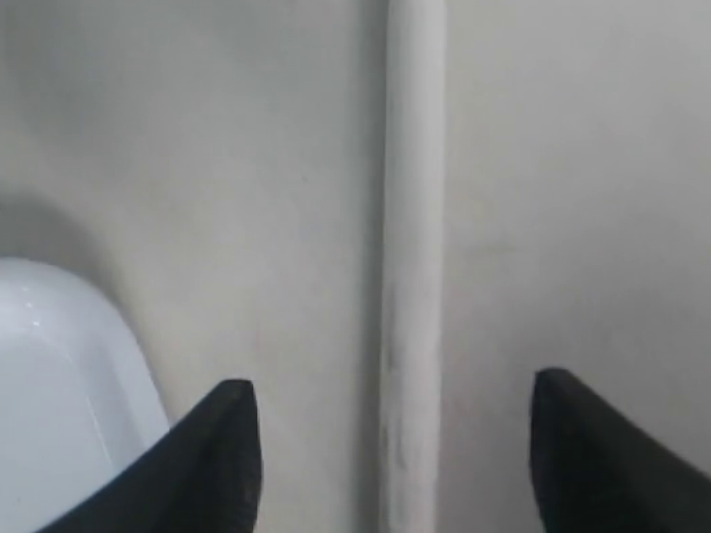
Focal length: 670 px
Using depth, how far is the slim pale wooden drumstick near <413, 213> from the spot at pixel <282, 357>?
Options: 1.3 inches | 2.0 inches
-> 2.0 inches
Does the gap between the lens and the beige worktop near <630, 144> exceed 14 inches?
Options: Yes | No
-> No
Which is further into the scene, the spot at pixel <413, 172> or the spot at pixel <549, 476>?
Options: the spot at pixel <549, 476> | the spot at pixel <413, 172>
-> the spot at pixel <413, 172>
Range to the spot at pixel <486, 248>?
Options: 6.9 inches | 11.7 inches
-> 6.9 inches
